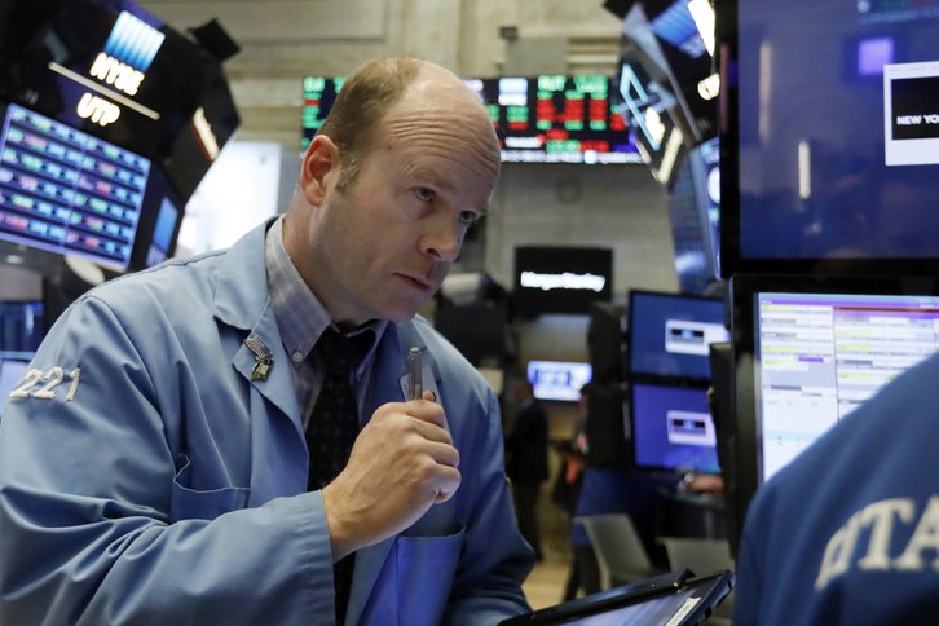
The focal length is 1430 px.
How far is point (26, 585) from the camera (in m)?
1.069
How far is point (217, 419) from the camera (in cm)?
116.6
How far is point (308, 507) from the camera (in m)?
1.075
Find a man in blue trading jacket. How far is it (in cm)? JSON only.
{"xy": [229, 415], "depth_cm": 117.1}
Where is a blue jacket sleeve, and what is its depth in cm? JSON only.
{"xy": [485, 542], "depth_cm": 131.6}
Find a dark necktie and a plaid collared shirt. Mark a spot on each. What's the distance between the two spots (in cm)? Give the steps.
Dark necktie: pixel (334, 445), depth ≈ 125.2 cm
Plaid collared shirt: pixel (305, 323), depth ≈ 125.8 cm
Offset across the image ≈ 11.0 cm
Depth offset = 125.8 - 125.2 = 0.6 cm
Straight-line distance = √(offset across the image² + depth offset²) = √(11.0² + 0.6²) = 11.0 cm
